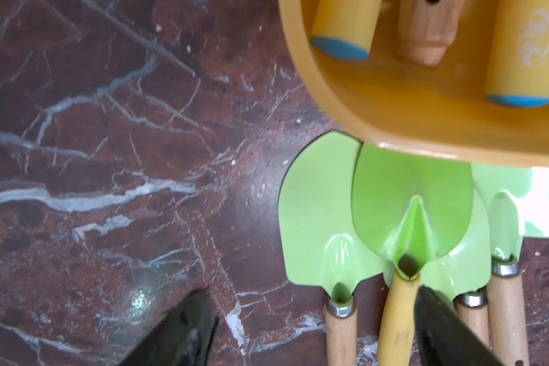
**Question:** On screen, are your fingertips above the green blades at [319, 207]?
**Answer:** Nope

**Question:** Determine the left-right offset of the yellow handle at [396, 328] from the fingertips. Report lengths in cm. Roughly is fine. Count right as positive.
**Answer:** +6

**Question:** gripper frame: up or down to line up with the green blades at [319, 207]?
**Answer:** down

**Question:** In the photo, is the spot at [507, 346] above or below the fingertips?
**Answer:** Below

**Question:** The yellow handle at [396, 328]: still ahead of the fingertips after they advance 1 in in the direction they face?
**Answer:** Yep

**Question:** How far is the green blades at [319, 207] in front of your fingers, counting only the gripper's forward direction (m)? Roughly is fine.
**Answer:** 0.08

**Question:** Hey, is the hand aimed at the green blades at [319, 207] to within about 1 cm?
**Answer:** Nope

